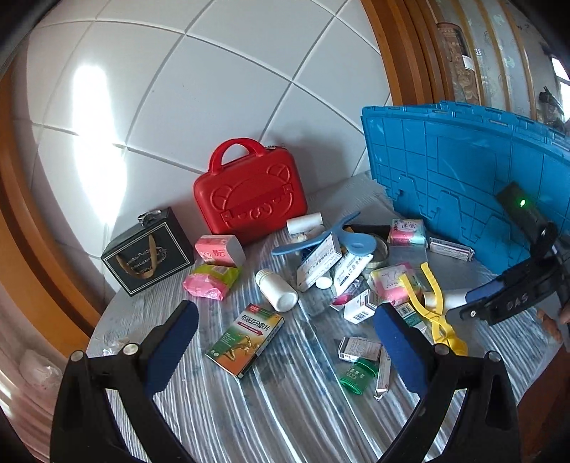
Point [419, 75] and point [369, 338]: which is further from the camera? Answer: point [419, 75]
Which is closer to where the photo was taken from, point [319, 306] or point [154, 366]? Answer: point [154, 366]
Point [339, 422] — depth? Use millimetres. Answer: 222 mm
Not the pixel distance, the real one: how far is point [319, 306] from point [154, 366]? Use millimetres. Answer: 374 mm
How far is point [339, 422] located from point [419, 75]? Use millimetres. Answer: 1162 mm
